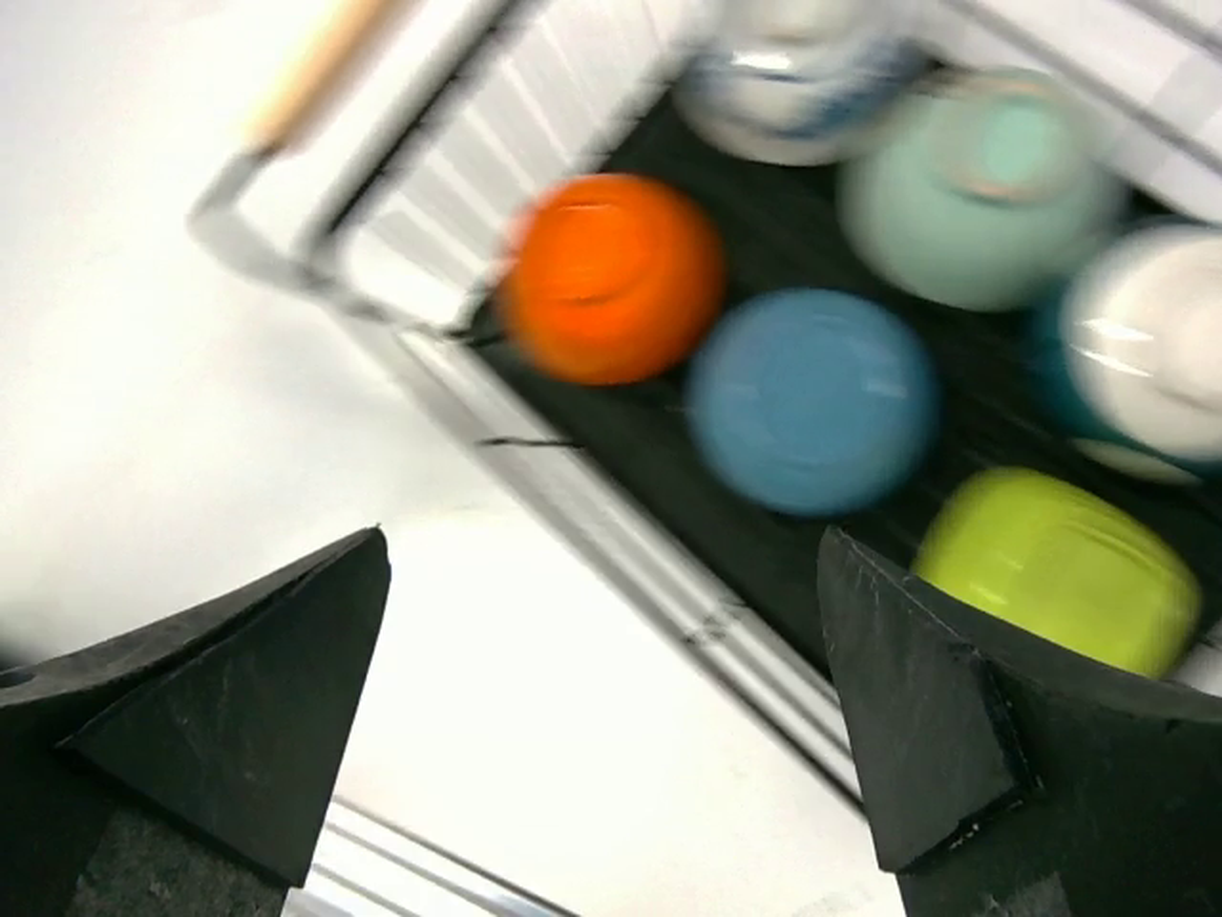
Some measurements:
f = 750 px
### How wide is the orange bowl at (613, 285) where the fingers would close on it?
about 0.117 m

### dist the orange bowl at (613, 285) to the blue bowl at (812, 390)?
about 0.108 m

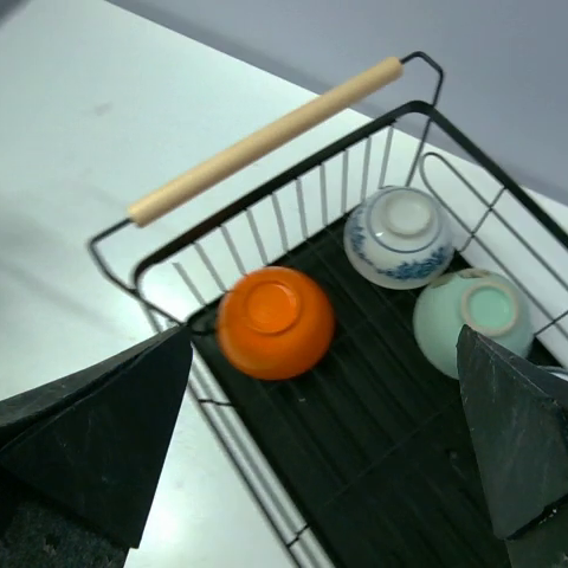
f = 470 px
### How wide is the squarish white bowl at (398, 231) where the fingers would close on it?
about 0.112 m

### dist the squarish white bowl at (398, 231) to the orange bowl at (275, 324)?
about 0.149 m

